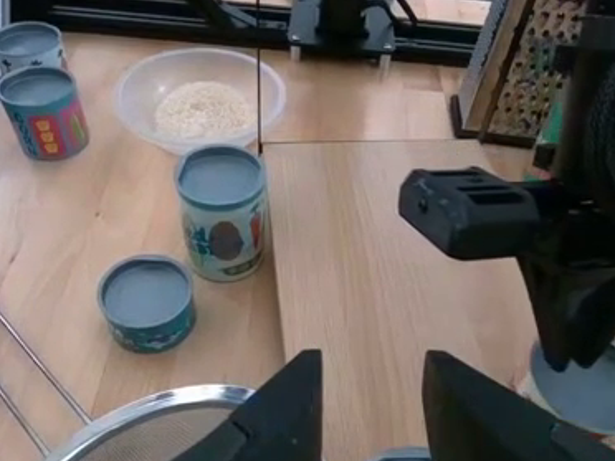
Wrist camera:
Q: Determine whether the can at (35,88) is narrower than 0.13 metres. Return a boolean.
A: True
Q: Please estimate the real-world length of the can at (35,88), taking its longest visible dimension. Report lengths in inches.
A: Roughly 3.3 inches
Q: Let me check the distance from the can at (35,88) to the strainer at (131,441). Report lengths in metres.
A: Roughly 0.343 metres
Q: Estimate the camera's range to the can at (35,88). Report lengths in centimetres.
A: Roughly 47.3 centimetres
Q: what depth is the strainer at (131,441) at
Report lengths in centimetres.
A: Roughly 31.6 centimetres
